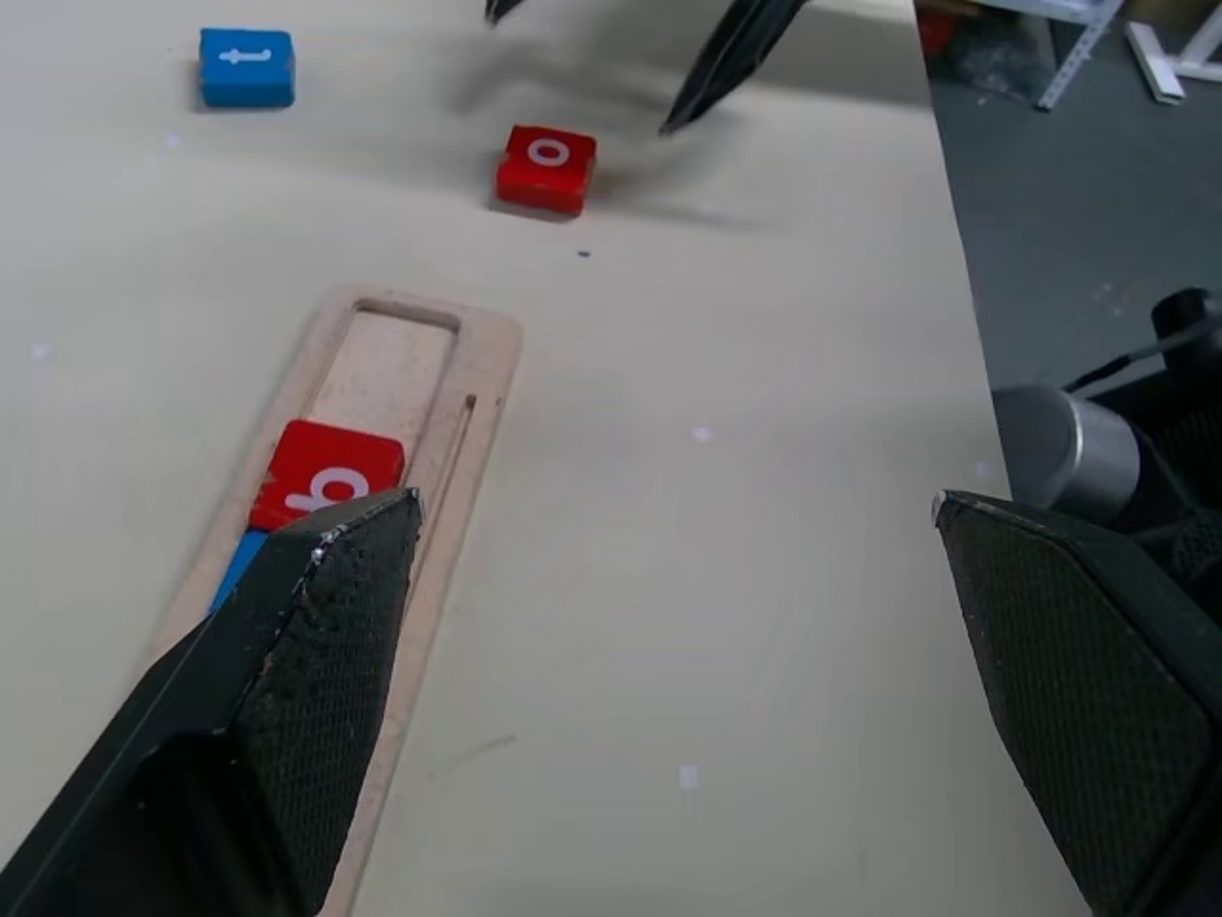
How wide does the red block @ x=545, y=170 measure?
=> 3 cm.
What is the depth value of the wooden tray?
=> 21 cm.
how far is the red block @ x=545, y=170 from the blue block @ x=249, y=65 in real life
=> 11 cm.
